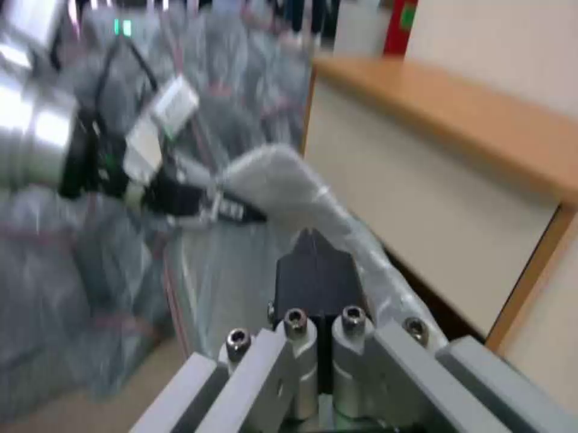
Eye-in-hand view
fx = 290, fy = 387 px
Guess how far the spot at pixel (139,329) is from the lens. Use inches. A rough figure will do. roughly 22in
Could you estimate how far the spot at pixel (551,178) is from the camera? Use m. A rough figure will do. roughly 0.29m
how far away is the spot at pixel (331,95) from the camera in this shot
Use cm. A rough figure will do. roughly 50cm
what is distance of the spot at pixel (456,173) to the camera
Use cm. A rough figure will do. roughly 37cm
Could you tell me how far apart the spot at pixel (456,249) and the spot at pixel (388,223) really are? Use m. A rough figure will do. roughly 0.10m
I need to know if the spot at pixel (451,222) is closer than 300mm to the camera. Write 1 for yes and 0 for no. 0
